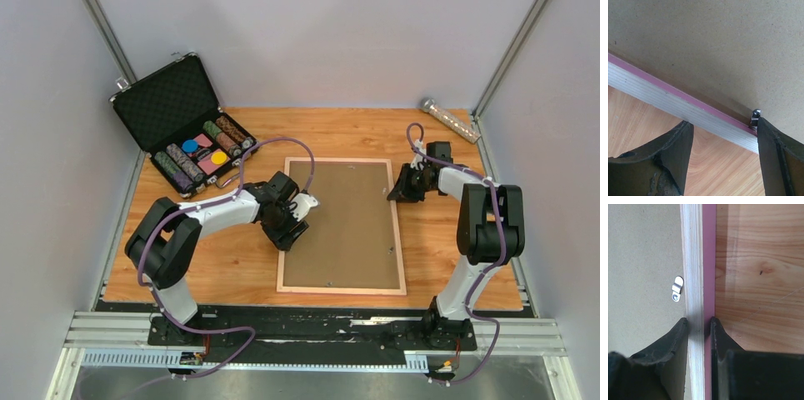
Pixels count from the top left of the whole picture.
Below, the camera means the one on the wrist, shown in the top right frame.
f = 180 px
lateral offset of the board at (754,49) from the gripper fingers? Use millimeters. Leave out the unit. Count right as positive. 22
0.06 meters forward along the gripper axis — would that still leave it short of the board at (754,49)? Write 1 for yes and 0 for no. 0
